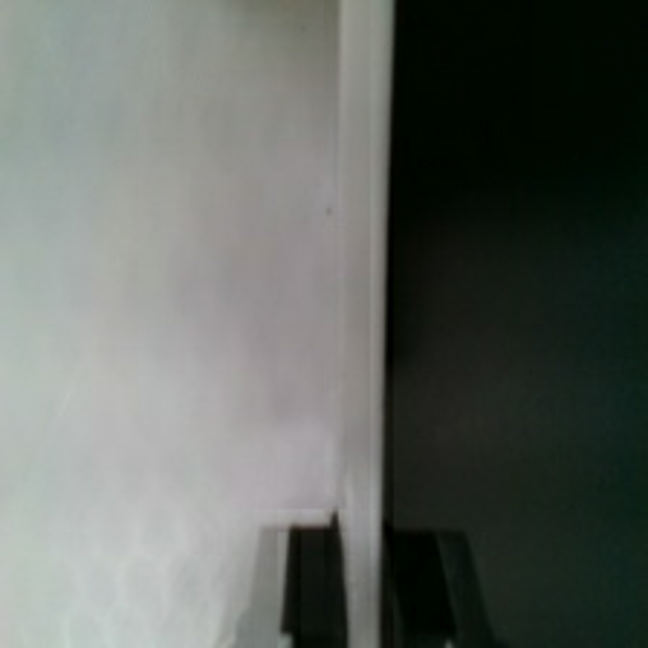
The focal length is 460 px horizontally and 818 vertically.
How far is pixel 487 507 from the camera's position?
117 mm
